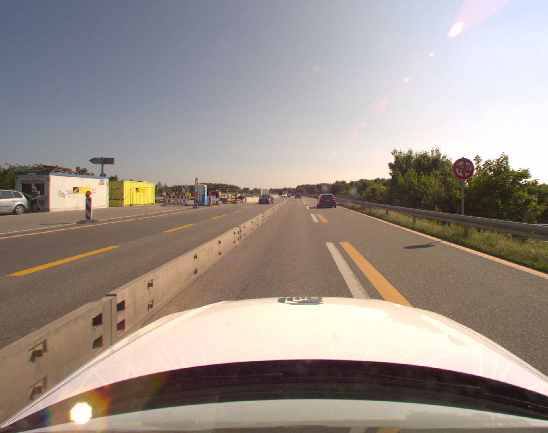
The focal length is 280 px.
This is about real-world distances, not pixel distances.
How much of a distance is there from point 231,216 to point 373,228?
10425mm

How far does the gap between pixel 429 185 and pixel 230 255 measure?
18.8 metres

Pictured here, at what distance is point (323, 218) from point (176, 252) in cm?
1035

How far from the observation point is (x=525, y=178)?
13828 mm

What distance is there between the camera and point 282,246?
8.18m

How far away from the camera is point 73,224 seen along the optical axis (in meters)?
13.5

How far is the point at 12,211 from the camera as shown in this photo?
18.3 m

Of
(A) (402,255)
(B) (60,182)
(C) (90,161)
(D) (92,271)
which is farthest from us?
(C) (90,161)

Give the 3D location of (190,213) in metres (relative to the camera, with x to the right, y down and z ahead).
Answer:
(-6.03, -0.27, 21.05)

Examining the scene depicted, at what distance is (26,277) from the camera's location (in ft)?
18.7

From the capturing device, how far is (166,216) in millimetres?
18667

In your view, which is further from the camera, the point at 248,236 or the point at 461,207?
the point at 461,207

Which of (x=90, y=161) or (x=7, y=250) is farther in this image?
(x=90, y=161)

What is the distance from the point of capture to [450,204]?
56.4 feet

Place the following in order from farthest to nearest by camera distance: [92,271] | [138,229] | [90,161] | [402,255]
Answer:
[90,161] > [138,229] > [402,255] > [92,271]

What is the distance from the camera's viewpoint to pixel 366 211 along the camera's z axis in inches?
806

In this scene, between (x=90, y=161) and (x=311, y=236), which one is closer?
(x=311, y=236)

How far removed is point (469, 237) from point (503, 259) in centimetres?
279

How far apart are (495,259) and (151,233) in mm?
11194

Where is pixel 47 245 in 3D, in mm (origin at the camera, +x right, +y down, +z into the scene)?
(-6537, 798, 8744)

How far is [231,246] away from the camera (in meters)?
7.84

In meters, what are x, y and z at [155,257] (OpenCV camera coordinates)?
(-2.87, 0.97, 7.18)

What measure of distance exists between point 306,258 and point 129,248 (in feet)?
17.4
